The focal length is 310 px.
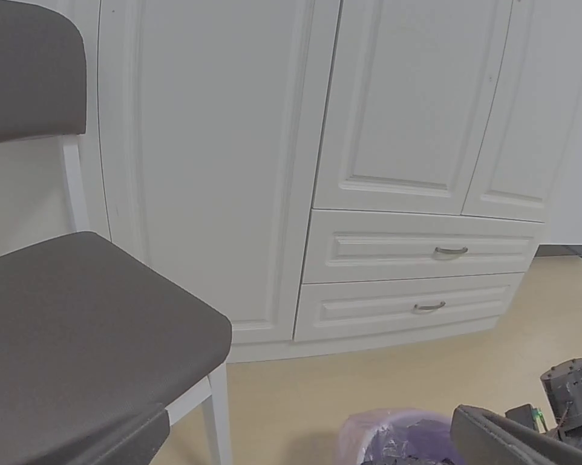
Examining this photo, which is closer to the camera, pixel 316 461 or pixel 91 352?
pixel 91 352

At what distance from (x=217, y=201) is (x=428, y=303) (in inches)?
25.49

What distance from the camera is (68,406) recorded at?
0.196 meters

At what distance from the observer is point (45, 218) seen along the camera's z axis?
0.520m

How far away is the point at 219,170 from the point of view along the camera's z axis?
0.569 meters

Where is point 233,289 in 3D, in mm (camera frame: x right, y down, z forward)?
(-128, 125, 687)

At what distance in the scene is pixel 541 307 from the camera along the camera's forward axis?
117.9cm

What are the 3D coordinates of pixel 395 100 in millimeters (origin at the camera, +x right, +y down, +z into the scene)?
(202, -263, 578)

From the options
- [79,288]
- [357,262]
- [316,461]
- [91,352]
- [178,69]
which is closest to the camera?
[91,352]

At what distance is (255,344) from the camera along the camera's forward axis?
781 millimetres

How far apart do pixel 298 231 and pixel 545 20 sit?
80.7cm

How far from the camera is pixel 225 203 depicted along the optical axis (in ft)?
1.964

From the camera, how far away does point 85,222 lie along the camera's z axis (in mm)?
489

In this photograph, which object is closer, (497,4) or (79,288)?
(79,288)

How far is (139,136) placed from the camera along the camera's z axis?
0.510 metres

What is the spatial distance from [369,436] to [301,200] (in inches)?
17.35

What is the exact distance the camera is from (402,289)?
31.35 inches

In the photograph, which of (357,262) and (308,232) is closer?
(308,232)

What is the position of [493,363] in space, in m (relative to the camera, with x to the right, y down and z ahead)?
(0.658, 0.420, 0.847)

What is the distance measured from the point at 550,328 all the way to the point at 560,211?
1005 millimetres

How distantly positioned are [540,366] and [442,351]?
0.385 m

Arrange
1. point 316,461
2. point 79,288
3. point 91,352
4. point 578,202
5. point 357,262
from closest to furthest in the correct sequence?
point 91,352 < point 79,288 < point 316,461 < point 357,262 < point 578,202

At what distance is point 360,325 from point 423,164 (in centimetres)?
45.3
